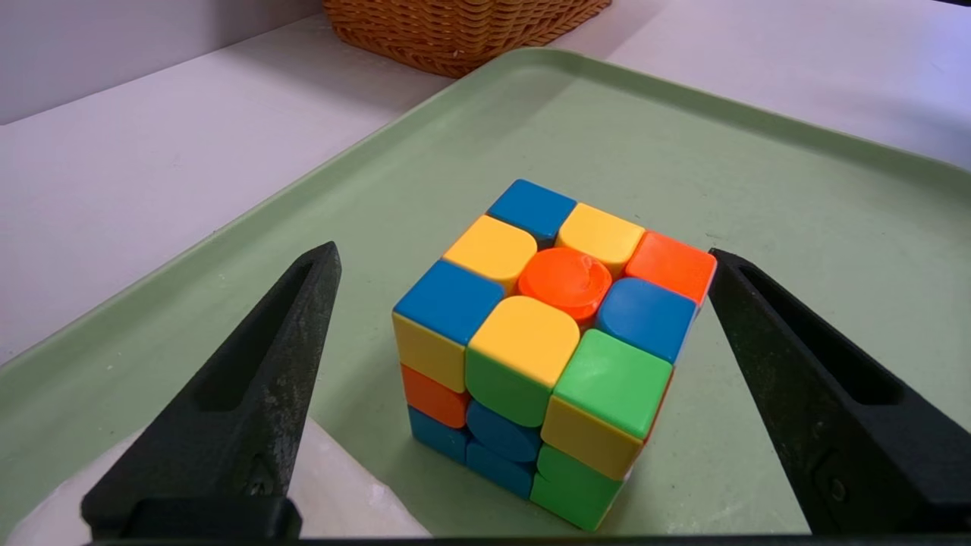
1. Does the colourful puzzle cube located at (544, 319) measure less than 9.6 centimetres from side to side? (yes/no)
Yes.
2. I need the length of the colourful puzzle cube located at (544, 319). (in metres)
0.069 metres end to end.
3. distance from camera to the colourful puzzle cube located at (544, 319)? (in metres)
Roughly 0.086 metres from the viewpoint.
